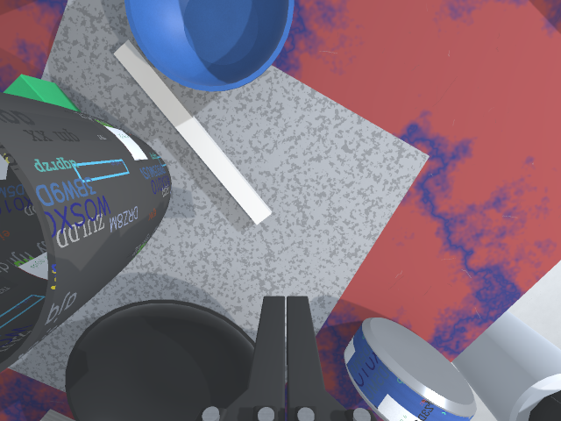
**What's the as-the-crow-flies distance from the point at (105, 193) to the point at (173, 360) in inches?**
8

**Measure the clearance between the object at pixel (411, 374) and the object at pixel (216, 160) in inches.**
4

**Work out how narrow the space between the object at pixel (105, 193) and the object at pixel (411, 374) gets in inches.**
6

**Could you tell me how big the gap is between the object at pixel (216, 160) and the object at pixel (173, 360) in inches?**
3

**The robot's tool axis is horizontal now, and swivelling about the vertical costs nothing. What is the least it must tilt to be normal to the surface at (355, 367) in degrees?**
14

